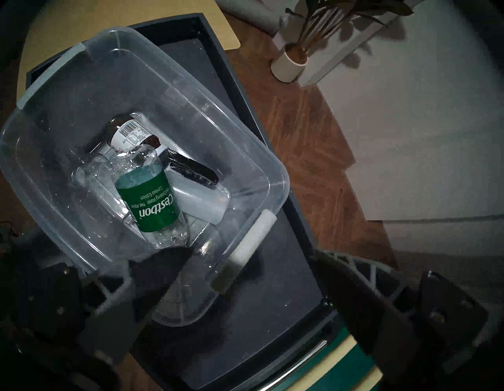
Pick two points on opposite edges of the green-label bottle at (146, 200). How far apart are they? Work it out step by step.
True span ≈ 5.6 cm
Endpoints: (128, 208), (172, 190)
Span in the image = √((172 - 128)² + (208 - 190)²) = 48 px
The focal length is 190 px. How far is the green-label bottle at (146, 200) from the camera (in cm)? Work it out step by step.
Depth = focal length · true span / span in the image = 190 · 5.6 / 48 = 22.2 cm
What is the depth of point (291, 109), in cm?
140.0
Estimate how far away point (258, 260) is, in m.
0.371
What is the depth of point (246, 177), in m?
0.286
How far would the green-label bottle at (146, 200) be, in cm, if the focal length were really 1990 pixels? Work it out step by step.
Depth = focal length · true span / span in the image = 1990 · 5.6 / 48 = 232.2 cm
